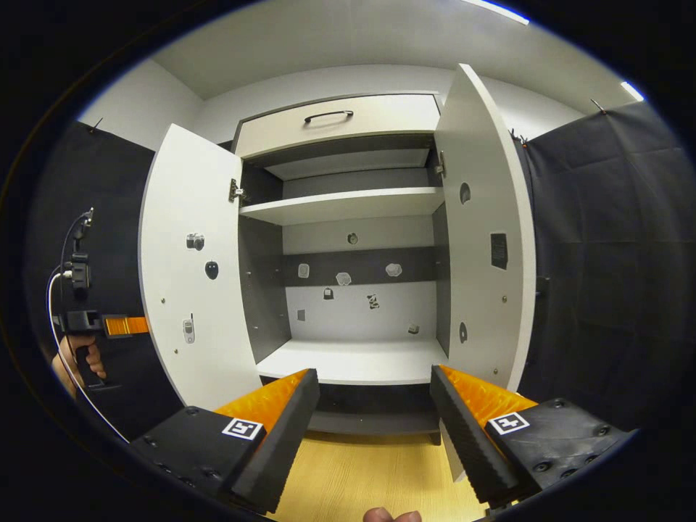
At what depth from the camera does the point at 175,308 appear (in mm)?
302

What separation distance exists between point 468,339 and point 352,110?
59.8 cm

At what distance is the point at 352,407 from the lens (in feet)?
1.916

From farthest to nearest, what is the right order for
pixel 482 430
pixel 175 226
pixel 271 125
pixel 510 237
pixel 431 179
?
pixel 431 179
pixel 271 125
pixel 175 226
pixel 510 237
pixel 482 430

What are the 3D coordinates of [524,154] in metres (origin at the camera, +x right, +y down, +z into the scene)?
(0.995, -0.722, 0.917)

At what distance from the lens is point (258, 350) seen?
1.846 feet

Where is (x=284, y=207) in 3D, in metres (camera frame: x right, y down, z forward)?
(-0.147, -0.139, 0.510)

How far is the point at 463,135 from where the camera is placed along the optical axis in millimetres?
260

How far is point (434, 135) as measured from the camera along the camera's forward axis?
426 millimetres

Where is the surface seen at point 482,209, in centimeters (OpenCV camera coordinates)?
(16.4, -7.3, 24.6)

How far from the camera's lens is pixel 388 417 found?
1.714 feet

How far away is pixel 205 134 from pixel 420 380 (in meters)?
1.893

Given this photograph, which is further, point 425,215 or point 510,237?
point 425,215

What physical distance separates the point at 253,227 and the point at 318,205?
208 mm

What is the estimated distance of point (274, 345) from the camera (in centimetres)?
65.6

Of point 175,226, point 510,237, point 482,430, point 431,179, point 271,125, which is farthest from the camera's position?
point 431,179

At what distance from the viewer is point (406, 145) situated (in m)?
0.500

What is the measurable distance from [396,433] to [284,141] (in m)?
0.891

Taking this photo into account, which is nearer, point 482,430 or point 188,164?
point 482,430

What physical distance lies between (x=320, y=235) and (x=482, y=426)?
751mm

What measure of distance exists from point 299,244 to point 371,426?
69.4 cm

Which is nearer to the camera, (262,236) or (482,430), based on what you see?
(482,430)

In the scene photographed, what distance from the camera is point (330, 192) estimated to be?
29.51 inches
